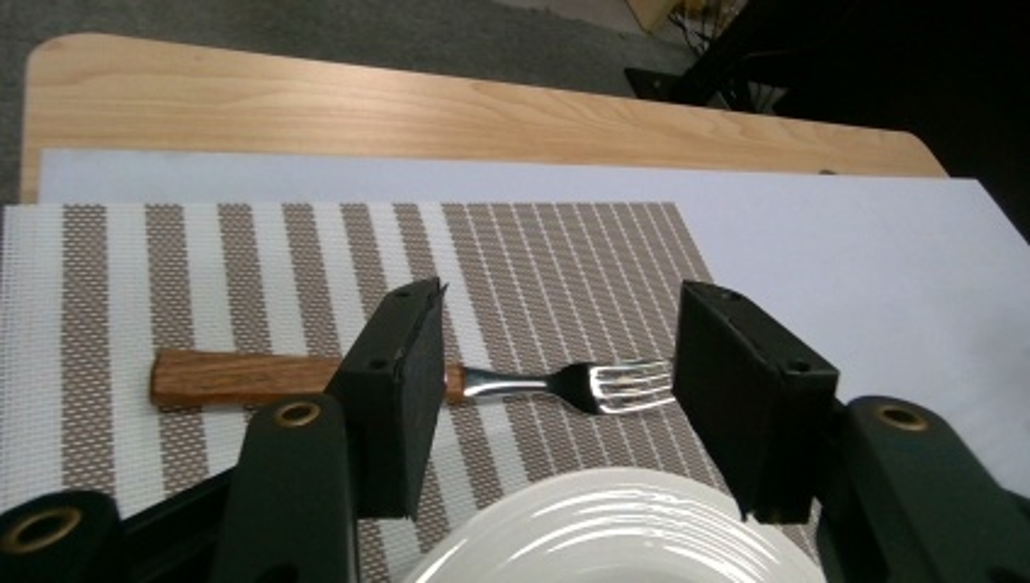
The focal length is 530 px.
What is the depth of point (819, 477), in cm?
7.2
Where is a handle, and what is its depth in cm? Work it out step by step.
Location: (195, 377)
Endpoints: (245, 355), (245, 402)
Apparent size = 402 - 355 = 47 px
True size ~ 1.5 cm
Depth = focal length * true size / apparent size = 530 * 1.5 / 47 = 16.9 cm
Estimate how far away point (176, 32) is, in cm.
107.2
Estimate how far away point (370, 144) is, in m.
0.271
